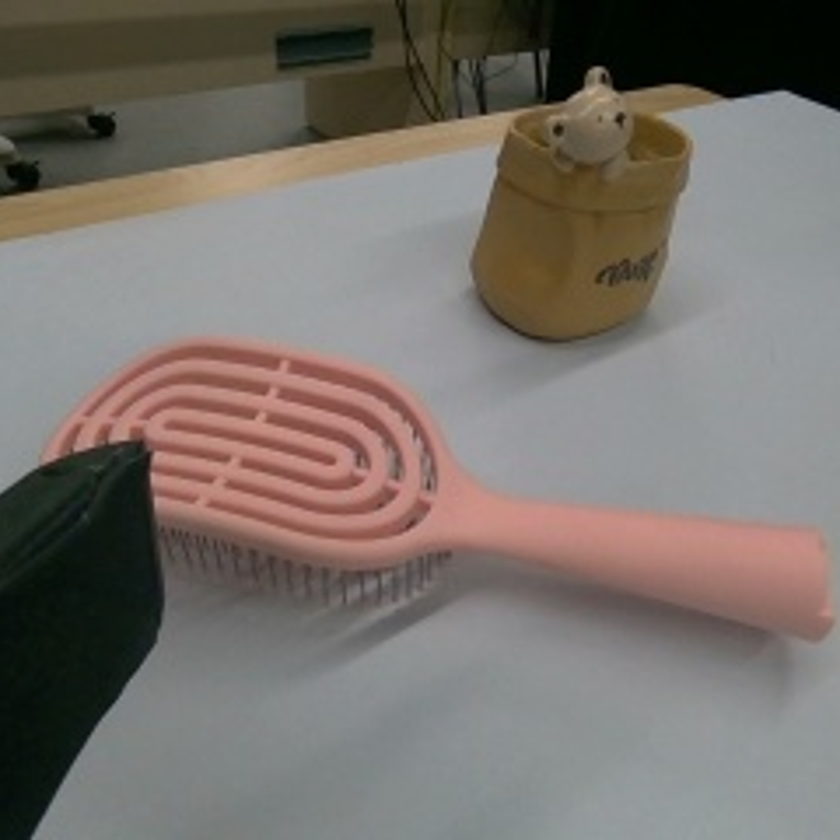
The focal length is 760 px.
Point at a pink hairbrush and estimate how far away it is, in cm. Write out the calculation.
Pixel: (306, 477)
Endpoints: (70, 416), (826, 594)
Span in pixels = √((826 - 70)² + (594 - 416)²) = 777 px
Physical span ≈ 21.5 cm
Depth = focal length · physical span / span in pixels = 760 · 21.5 / 777 = 21.0 cm
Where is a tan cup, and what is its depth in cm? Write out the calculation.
Pixel: (575, 229)
Endpoints: (490, 200), (667, 245)
Span in pixels = √((667 - 490)² + (245 - 200)²) = 183 px
Physical span ≈ 7.5 cm
Depth = focal length · physical span / span in pixels = 760 · 7.5 / 183 = 31.1 cm
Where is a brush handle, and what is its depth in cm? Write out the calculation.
Pixel: (740, 568)
Endpoints: (468, 505), (826, 588)
Span in pixels = √((826 - 468)² + (588 - 505)²) = 367 px
Physical span ≈ 9.6 cm
Depth = focal length · physical span / span in pixels = 760 · 9.6 / 367 = 19.9 cm
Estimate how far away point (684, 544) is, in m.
0.204
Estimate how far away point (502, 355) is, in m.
0.317
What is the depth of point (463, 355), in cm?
31.4
